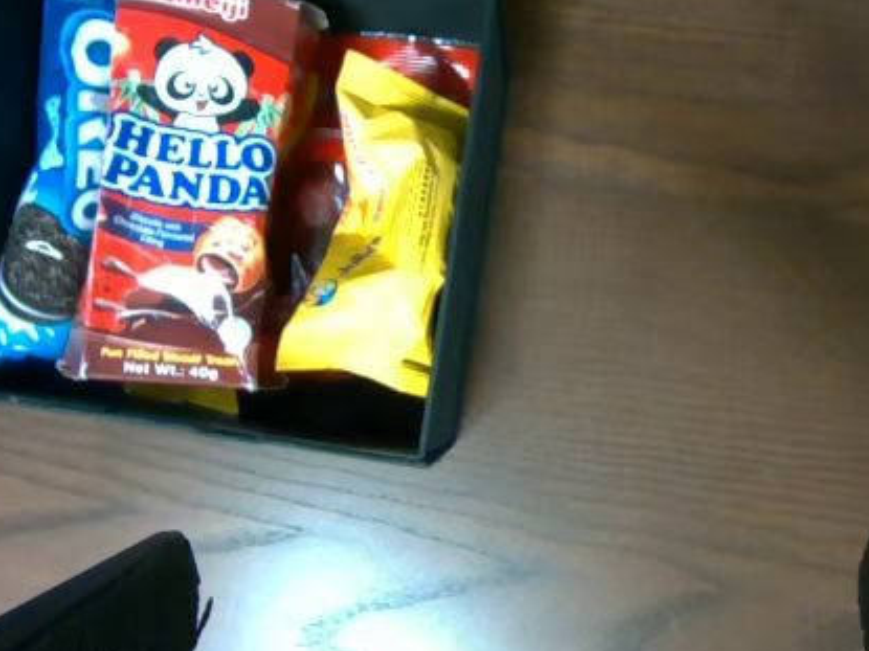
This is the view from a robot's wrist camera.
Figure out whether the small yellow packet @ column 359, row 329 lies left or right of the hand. left
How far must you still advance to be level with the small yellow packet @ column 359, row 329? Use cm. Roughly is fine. 14 centimetres
